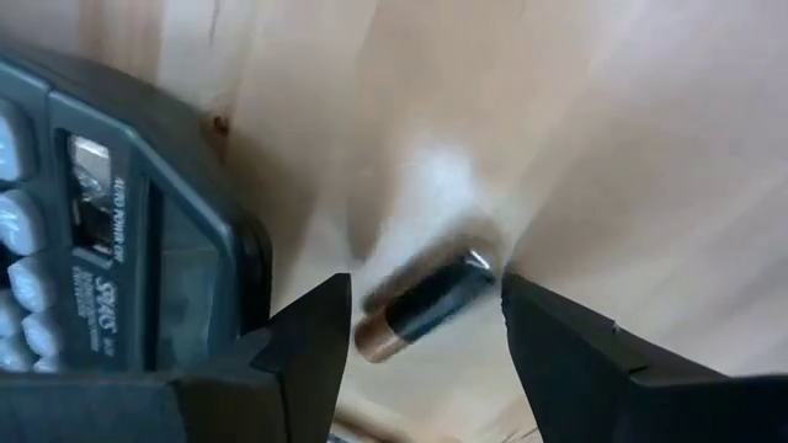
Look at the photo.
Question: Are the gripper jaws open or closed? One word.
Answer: Open

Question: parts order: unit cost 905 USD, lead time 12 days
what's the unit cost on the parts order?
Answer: 905 USD

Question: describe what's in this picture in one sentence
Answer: A dark gripper is positioned around a small black and copper-coloured battery-like cylinder on a pale wooden surface, with part of a dark calculator at the left.

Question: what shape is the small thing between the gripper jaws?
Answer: a short cylinder

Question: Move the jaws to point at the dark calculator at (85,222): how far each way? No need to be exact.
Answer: 8 cm to the left, 3 cm up

